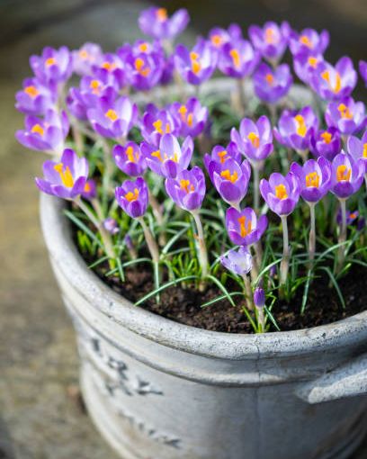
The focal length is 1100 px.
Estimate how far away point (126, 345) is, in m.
0.902
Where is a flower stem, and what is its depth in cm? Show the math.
Pixel: (342, 236)
Endpoints: (338, 272), (344, 199)
Apparent span = √((344 - 338)² + (272 - 199)²) = 73 px
True span ≈ 6.1 cm
Depth = focal length × true span / apparent span = 1100 × 6.1 / 73 = 91.9 cm
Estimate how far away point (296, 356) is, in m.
0.855
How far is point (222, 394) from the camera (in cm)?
90.3
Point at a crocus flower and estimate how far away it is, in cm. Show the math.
Pixel: (64, 175)
Endpoints: (40, 190), (86, 161)
Apparent span = √((86 - 40)² + (190 - 161)²) = 54 px
True span ≈ 4.4 cm
Depth = focal length × true span / apparent span = 1100 × 4.4 / 54 = 89.6 cm
